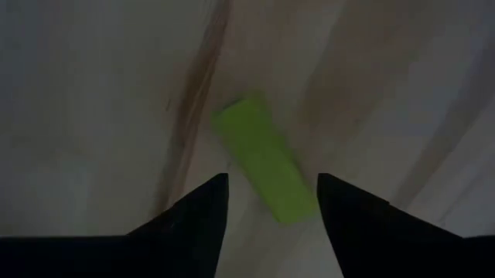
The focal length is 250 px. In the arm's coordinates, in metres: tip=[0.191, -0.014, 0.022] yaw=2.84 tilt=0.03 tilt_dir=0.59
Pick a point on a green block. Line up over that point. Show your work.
Green block: at (264, 159)
Going straight down, the gripper lands at: (270, 158)
Error right in the image ≈ -0.004 m
Error up in the image ≈ 0.000 m
Image right, in the arm's axes = (cos(yaw), sin(yaw)) = (cos(2.84), sin(2.84)) = (-0.955, 0.297)
Image up, in the arm's axes = (-sin(yaw), cos(yaw)) = (-0.297, -0.955)
Move = error right · image right + error up · image up = -0.004 · (-0.955, 0.297) + 0.000 · (-0.297, -0.955) = (0.004, -0.001) m
New position = tip + move = (0.191, -0.014) + (0.004, -0.001) = (0.195, -0.015) m
Distance to move = √(0.004² + (-0.001)²) = 0.004 m
Lined up before moving (within 0.02 m)? 0.004 < 0.02, so yes
